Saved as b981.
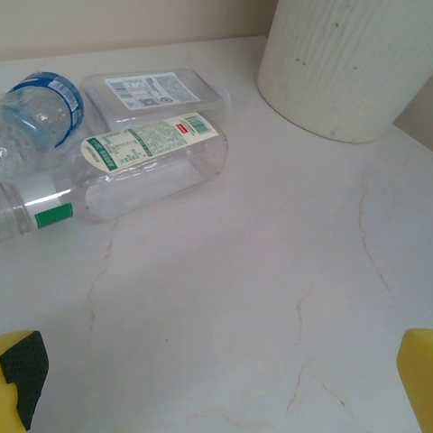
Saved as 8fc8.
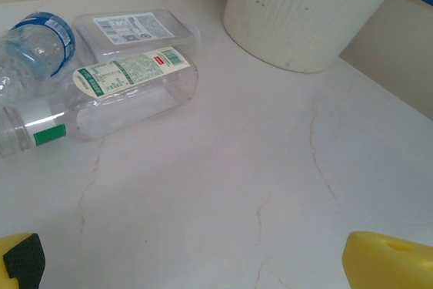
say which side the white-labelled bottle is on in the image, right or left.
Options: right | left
left
